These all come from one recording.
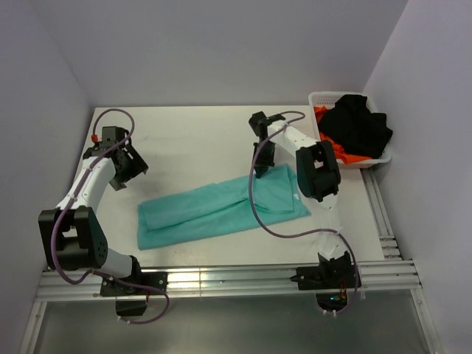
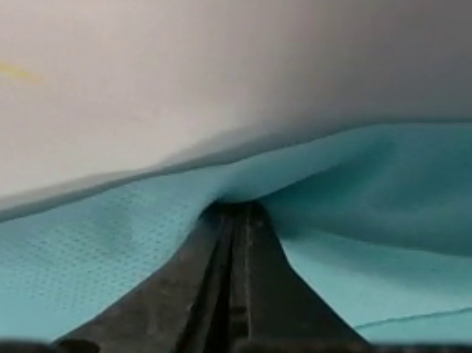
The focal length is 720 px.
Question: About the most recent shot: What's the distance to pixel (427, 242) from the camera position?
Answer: About 14.6 cm.

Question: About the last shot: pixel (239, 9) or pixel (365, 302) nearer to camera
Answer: Pixel (239, 9).

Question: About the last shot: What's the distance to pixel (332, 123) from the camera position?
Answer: About 12.5 cm.

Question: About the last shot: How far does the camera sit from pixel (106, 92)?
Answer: About 12.4 cm.

